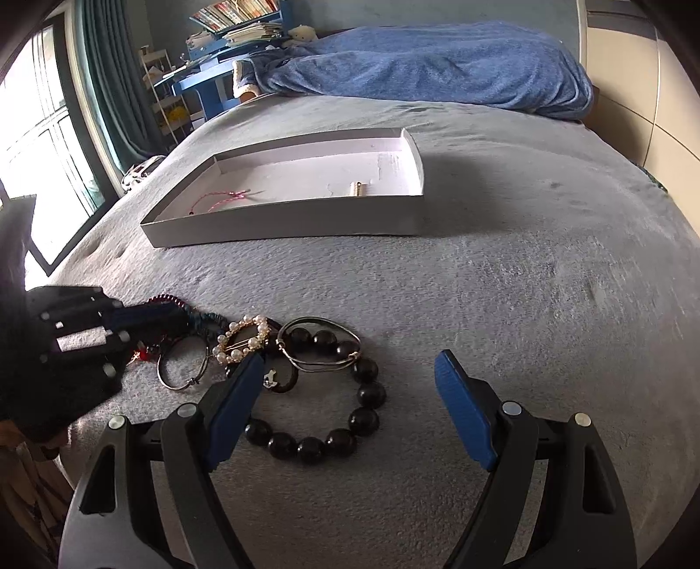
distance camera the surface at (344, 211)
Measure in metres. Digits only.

0.20

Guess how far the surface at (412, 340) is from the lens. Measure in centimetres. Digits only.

15

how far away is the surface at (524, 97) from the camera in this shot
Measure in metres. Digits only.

0.55

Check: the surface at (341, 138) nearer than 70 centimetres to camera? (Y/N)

Y

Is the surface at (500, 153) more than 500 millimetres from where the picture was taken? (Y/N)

N

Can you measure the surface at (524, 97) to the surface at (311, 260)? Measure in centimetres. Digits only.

89

